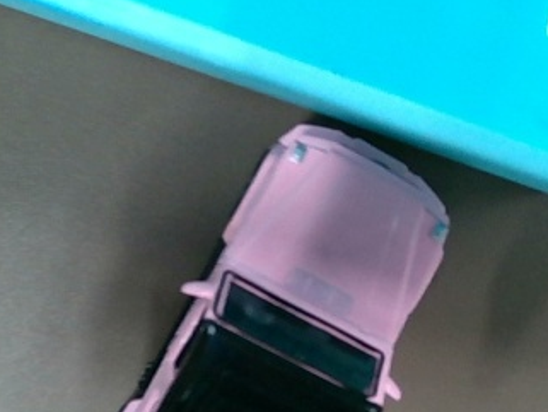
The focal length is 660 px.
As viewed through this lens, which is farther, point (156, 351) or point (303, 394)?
point (156, 351)

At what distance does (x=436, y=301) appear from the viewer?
6.51 inches

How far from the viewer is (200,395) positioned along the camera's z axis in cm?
13.4

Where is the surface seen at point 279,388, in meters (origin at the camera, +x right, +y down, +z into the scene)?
(0.001, 0.038, 0.136)

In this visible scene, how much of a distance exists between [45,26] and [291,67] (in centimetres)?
9.0

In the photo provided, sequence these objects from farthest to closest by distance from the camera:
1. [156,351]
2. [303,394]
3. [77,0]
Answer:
[156,351], [303,394], [77,0]

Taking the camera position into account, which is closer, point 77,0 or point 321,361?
point 77,0

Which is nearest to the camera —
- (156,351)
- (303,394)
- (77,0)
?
(77,0)

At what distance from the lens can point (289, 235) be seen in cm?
14.5

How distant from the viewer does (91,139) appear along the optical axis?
0.515 feet

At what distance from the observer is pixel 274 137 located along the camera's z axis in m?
0.161

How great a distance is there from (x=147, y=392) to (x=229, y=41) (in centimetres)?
9.0

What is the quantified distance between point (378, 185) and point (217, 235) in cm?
4.1

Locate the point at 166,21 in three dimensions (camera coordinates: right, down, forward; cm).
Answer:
(-1.4, -2.4, 8.7)

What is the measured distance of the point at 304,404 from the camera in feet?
0.446

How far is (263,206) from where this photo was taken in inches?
5.71

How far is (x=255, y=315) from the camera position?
14.0cm

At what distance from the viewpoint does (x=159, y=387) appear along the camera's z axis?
0.144 metres

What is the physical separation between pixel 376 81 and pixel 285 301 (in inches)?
2.33

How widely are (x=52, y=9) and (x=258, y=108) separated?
0.075 m

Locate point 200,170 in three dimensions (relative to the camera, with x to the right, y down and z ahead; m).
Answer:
(-0.017, -0.008, 0.160)

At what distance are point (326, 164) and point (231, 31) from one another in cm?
4.1
